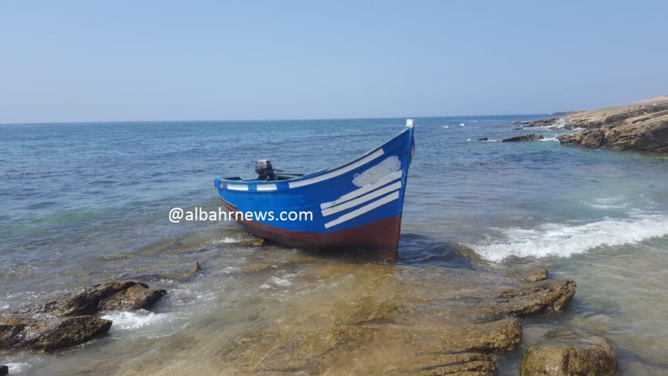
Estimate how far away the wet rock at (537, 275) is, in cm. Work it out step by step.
Endpoints: (524, 278), (548, 272)
Actual size ≈ 42.3 cm
Apparent size = √((548 − 524)² + (278 − 272)²) = 25 px
Focal length ≈ 420 px
Depth = focal length × actual size / apparent size = 420 × 42.3 / 25 = 710.6 cm
